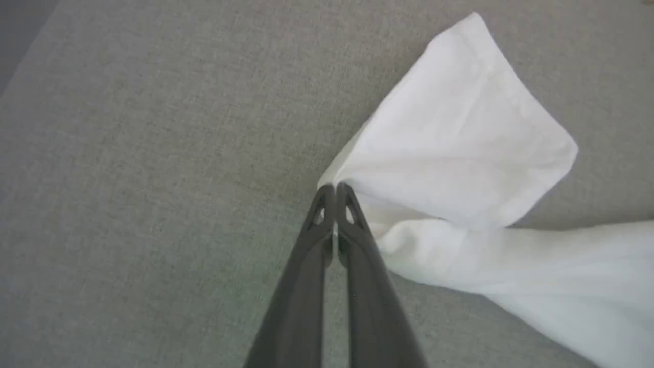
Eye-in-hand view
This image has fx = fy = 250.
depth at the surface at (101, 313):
13.8 centimetres.
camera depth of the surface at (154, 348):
13.5 centimetres.
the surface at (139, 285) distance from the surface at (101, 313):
2.8 centimetres.
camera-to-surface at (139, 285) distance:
14.0 centimetres.
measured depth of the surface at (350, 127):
15.8 centimetres.
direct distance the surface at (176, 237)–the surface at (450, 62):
20.9 centimetres.
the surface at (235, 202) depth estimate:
14.9 centimetres.
